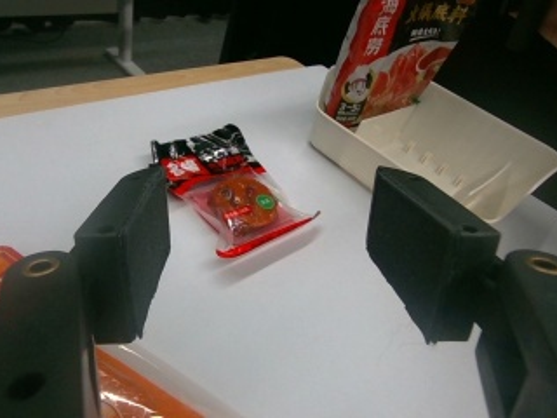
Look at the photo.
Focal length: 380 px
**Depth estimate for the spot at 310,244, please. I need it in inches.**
13.7

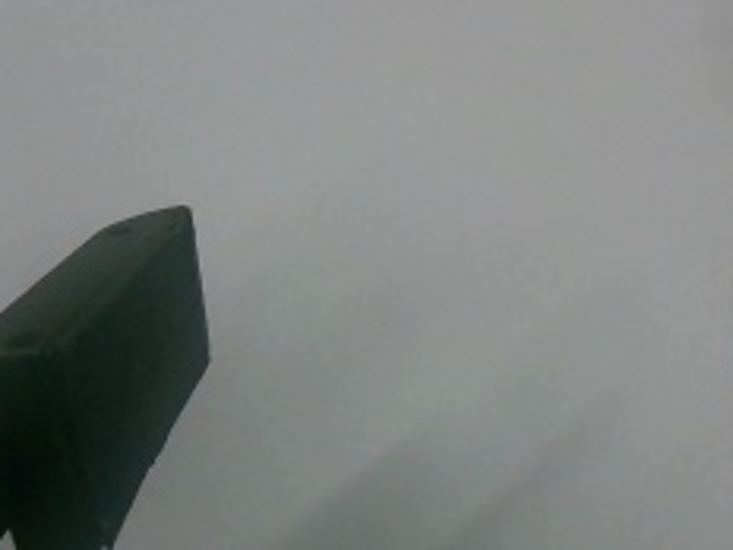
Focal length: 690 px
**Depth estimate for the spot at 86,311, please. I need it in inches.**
2.9

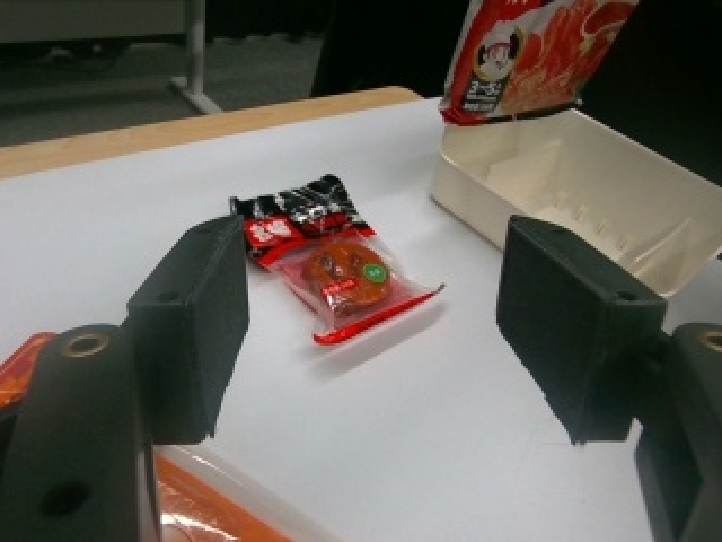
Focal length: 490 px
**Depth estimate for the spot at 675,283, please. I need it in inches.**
16.4

